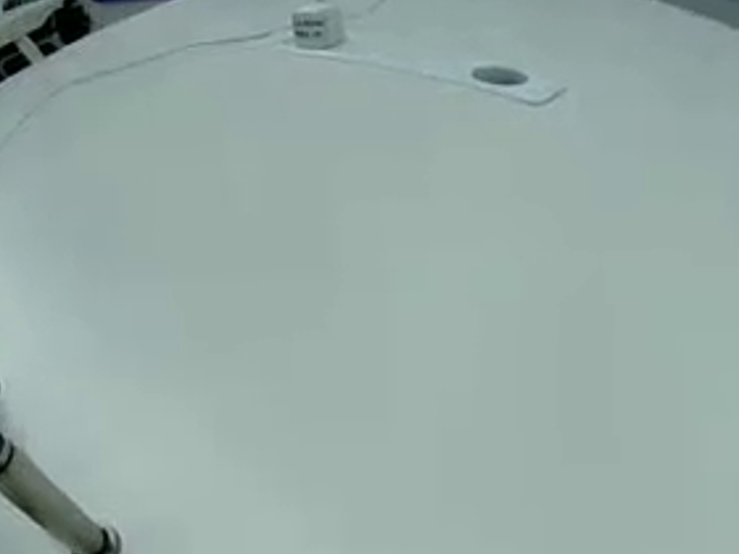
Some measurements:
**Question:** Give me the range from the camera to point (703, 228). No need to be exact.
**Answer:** Somewhere near 243 mm.

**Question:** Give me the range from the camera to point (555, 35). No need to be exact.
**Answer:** Somewhere near 494 mm.

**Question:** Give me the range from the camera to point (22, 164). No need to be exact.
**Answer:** Somewhere near 374 mm.

